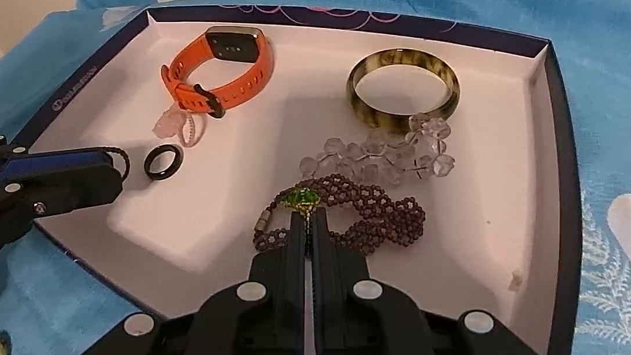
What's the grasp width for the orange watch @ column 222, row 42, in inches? 2.6
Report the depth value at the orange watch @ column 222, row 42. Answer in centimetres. 22.5
